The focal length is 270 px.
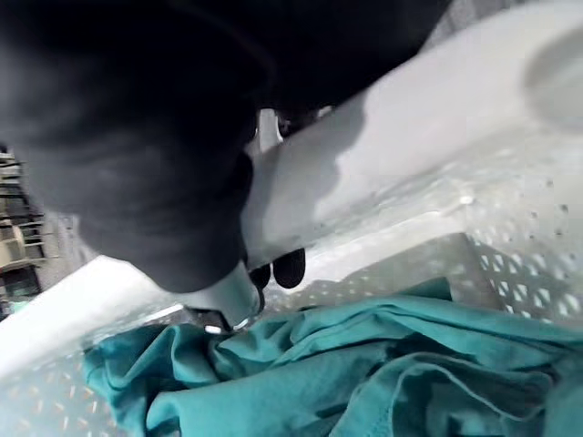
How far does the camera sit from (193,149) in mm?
50

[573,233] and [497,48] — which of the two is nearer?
[497,48]

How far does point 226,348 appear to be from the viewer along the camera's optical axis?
0.189m

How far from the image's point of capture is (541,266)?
16.5 cm

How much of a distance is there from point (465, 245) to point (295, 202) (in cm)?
21.4

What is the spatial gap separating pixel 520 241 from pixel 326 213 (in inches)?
6.60

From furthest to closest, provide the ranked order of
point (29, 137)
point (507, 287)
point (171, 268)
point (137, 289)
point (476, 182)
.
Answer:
point (507, 287) → point (476, 182) → point (137, 289) → point (171, 268) → point (29, 137)

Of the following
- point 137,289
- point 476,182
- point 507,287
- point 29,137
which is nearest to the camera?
point 29,137

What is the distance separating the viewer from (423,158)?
70 mm

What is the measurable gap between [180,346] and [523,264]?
0.232 meters

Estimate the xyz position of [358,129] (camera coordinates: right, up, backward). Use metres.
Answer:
(0.019, 0.025, -0.070)

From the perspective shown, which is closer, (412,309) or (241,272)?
(241,272)

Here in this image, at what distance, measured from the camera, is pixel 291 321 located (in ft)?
0.619

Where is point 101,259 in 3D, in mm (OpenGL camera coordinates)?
(-69, -12, -105)

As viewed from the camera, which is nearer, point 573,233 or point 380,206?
point 380,206

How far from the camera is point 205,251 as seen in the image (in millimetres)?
68

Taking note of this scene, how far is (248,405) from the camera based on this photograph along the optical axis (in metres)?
0.149

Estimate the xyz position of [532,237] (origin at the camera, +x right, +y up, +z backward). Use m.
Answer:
(0.151, -0.005, -0.165)

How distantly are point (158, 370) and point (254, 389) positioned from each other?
7.5 cm

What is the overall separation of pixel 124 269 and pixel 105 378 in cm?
13.1

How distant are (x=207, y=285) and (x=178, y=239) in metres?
0.020

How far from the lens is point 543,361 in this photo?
126 millimetres

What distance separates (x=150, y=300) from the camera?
0.334 feet
